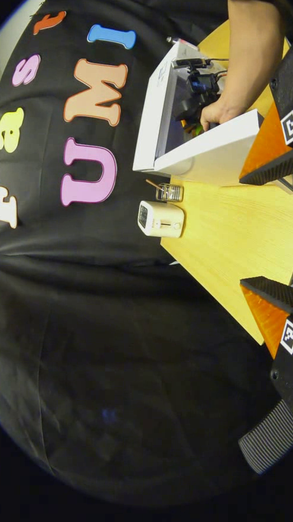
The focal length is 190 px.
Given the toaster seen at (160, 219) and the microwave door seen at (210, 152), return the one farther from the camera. The toaster
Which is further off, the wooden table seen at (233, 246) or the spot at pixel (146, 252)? The spot at pixel (146, 252)
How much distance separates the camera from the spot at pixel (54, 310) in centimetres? 59.7 centimetres
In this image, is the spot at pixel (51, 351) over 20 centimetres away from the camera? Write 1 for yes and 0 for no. 1
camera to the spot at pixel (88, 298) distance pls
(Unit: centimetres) 69.0 centimetres
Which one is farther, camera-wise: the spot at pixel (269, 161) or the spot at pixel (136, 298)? The spot at pixel (136, 298)
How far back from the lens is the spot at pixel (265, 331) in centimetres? 9.1 centimetres
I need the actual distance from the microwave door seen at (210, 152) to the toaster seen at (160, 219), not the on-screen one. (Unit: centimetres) 45.2 centimetres
